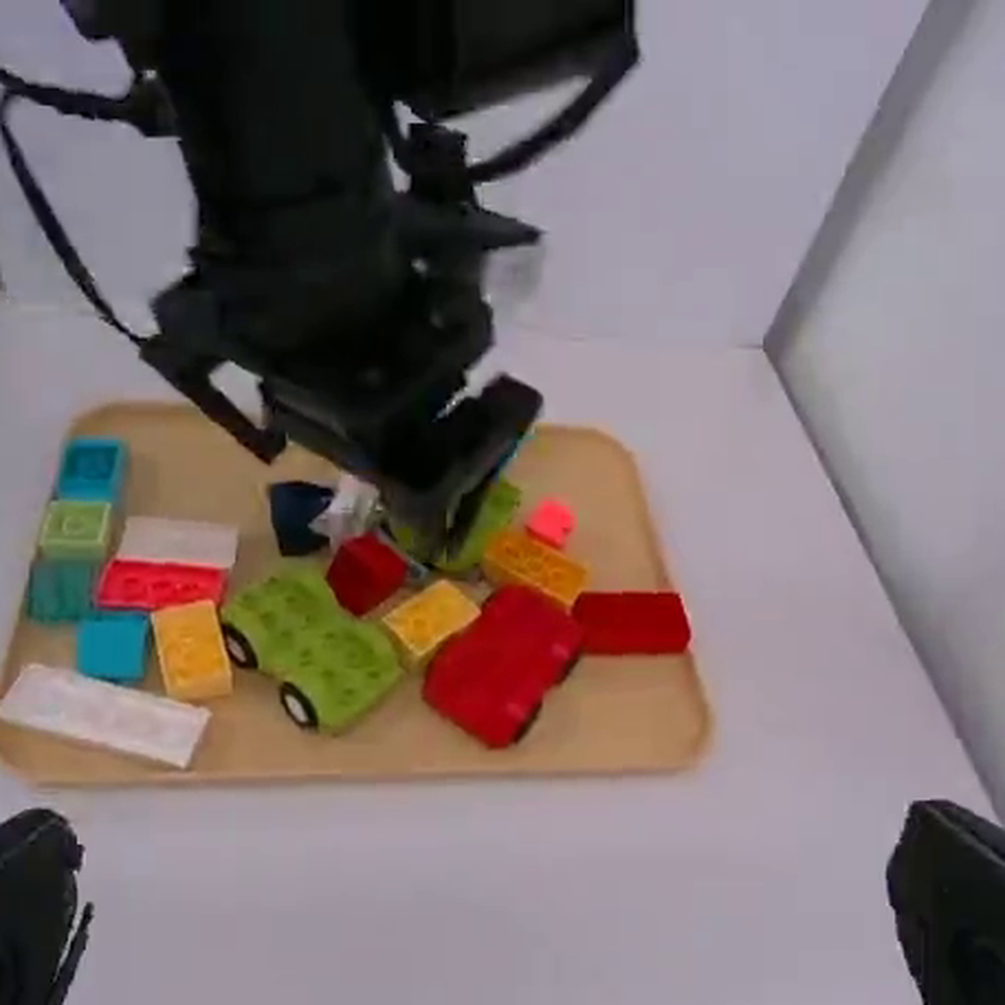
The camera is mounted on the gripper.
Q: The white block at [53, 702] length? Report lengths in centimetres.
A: 9.8
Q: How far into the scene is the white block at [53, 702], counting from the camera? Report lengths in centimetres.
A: 42.4
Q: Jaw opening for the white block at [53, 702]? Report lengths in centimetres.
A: 3.0
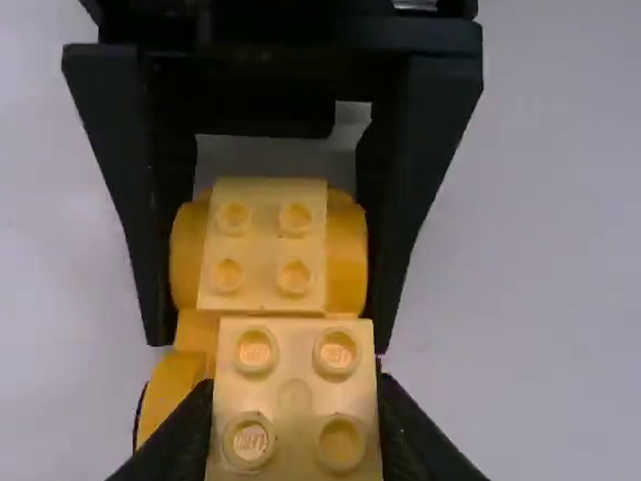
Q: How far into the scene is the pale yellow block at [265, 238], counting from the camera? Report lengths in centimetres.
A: 11.1
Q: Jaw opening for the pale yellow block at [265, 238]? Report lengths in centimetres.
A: 3.1
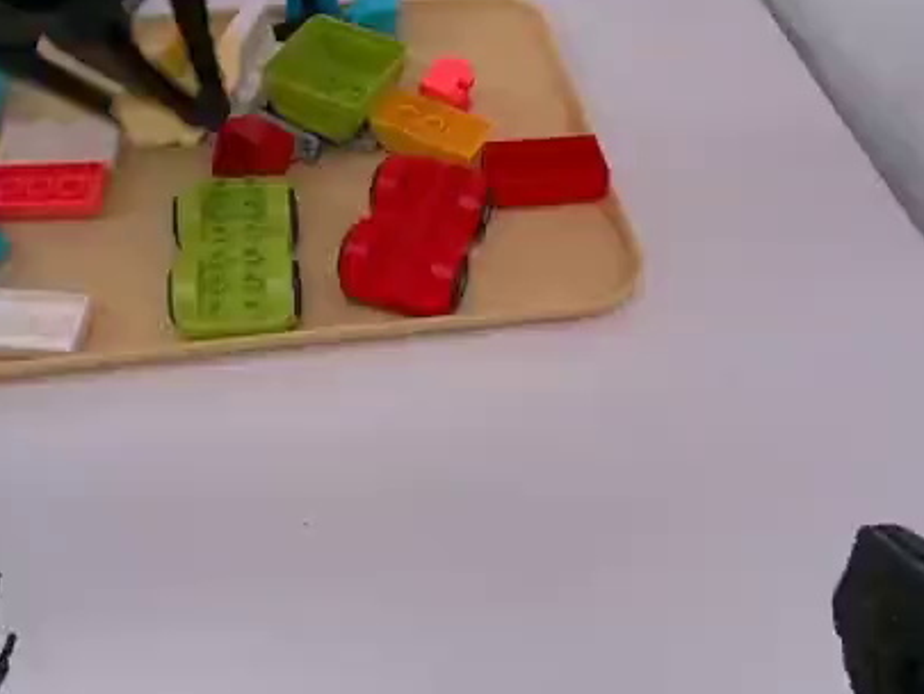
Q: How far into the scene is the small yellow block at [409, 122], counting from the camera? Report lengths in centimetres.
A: 49.9
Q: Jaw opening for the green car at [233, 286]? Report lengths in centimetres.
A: 5.4
